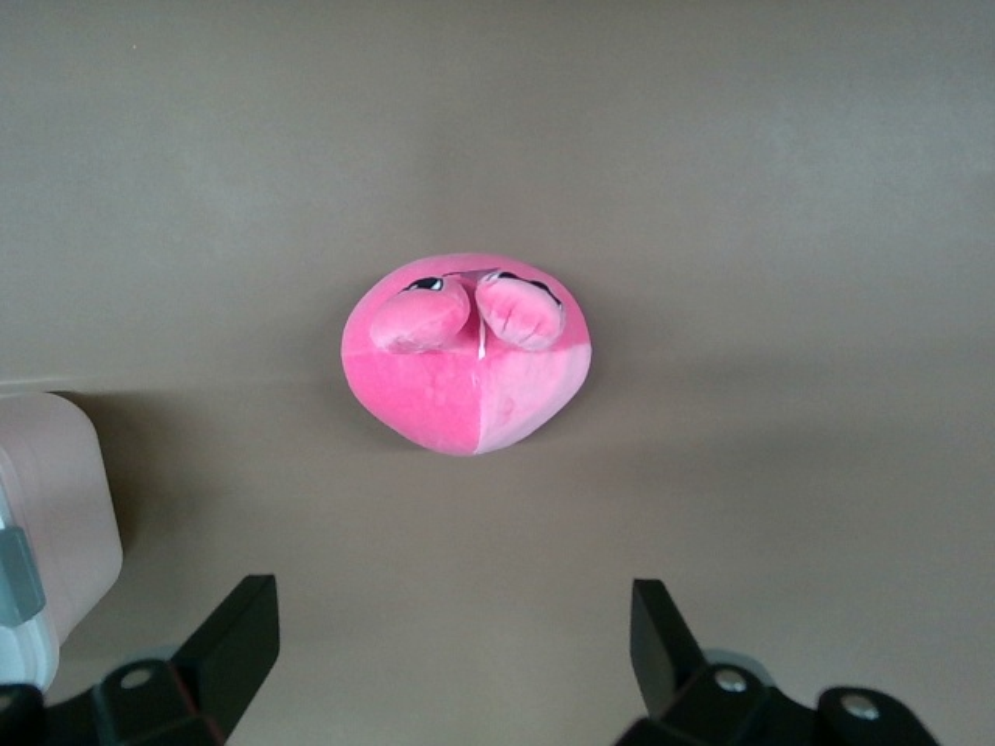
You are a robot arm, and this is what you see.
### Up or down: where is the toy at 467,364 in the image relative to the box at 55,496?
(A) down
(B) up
(B) up

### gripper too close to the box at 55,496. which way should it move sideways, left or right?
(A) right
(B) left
(A) right

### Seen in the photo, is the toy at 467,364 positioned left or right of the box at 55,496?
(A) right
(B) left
(A) right

